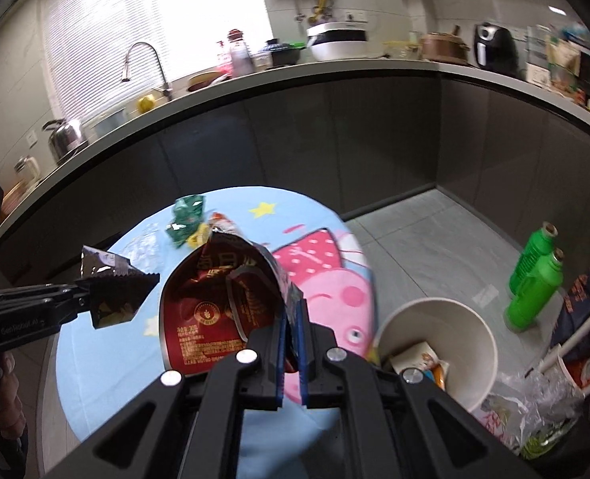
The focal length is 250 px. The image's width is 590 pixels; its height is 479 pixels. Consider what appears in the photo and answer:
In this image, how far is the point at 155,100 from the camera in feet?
3.34

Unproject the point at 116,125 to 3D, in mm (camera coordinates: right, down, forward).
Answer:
(-974, -636, 970)

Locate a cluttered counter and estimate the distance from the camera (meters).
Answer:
(331,69), 0.789 meters

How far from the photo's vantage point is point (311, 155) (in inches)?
39.02

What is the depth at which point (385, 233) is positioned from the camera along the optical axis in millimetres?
1158

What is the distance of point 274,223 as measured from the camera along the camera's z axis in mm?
394

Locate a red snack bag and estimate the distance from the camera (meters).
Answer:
(216,311), 0.124 meters

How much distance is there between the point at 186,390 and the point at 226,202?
45.2 centimetres

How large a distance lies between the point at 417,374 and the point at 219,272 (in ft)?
0.35

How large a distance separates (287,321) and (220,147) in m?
0.88

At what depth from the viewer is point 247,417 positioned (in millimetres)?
176

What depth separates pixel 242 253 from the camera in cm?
12.0

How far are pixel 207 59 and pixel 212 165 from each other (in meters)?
0.74

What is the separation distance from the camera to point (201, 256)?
12.5 cm

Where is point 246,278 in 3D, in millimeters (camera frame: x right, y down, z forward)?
(-25, 20, 123)

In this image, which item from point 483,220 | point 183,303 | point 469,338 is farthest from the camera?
point 483,220

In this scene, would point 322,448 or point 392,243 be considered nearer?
point 322,448

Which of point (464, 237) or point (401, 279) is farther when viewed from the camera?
point (464, 237)

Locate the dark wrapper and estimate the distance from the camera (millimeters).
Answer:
[112,296], 115 millimeters

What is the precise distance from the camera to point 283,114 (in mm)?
854

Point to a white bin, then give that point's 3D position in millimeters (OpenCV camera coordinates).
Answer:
(471, 339), at (292, 163, 302)
